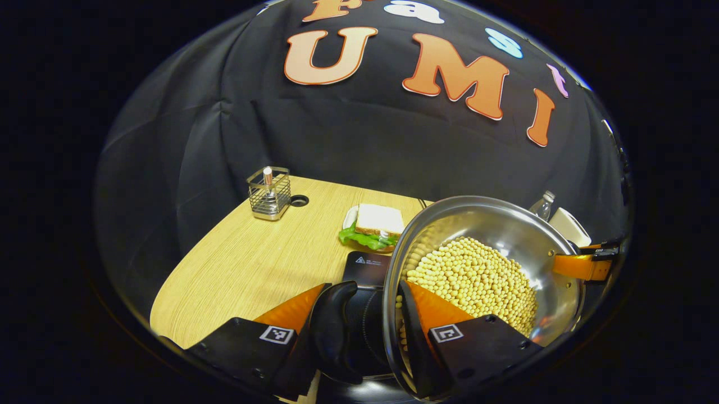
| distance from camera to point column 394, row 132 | 21.8 inches |
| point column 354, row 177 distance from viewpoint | 26.8 inches |
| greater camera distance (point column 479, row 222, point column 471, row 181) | point column 471, row 181 |
